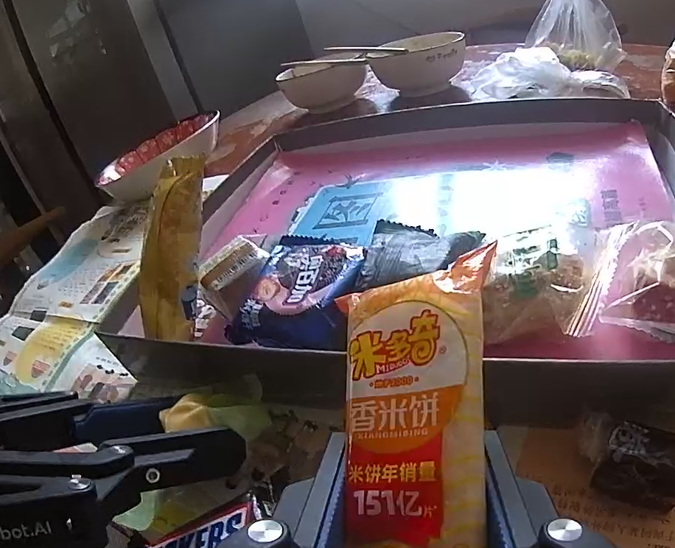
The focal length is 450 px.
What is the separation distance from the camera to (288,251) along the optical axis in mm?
220

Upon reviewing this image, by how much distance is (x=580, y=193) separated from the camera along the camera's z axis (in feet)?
0.73

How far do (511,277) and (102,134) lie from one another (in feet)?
3.91

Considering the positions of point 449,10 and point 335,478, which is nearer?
point 335,478

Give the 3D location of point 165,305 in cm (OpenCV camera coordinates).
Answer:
(-8.7, 1.4, 21.5)

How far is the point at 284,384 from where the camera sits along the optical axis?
0.18 m

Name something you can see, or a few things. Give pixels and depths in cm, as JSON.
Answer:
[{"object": "orange rice-cracker pack", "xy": [413, 416], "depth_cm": 9.2}, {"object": "dark wrapped cake", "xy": [642, 462], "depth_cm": 9.6}]

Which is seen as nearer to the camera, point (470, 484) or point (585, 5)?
point (470, 484)

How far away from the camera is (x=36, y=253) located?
1585mm

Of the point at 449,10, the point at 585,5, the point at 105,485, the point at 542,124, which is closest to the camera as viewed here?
the point at 105,485

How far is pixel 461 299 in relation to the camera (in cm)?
10.0

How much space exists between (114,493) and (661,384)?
16.5cm

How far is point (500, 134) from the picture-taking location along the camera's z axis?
29.8 centimetres

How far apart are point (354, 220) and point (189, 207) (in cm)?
10.2

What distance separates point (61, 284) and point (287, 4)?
1153 mm

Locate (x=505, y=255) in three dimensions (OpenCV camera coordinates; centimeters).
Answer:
(5.9, -0.7, 15.3)

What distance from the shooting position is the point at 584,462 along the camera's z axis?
4.92 inches

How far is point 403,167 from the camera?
1.018ft
